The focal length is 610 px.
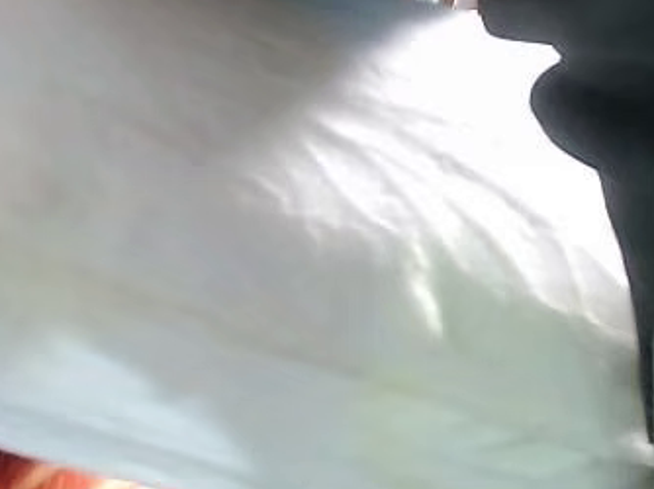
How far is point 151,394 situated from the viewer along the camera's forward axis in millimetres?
90

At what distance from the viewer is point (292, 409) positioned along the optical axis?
0.290ft

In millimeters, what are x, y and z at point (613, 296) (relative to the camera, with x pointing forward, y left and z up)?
(84, -39, -7)

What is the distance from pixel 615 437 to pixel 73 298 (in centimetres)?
7.6

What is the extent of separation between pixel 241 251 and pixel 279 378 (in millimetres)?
20

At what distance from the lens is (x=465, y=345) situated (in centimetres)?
8.3

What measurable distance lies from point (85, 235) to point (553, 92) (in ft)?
0.191

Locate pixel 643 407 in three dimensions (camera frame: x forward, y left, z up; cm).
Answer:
(8.1, -4.2, -2.2)

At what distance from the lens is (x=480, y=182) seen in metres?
0.088

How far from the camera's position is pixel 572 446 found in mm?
85

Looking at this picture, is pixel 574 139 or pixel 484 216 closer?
pixel 574 139

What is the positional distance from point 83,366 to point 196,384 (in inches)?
0.67

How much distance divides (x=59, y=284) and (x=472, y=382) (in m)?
0.057

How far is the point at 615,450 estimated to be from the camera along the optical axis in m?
0.085

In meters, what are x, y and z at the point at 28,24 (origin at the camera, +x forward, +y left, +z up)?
(0.085, 0.041, 0.030)

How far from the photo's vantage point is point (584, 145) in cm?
6.1

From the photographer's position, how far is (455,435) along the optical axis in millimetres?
86

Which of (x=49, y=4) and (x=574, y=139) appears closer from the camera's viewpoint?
(x=574, y=139)

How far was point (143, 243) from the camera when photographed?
0.078 m

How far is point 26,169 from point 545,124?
0.211 feet
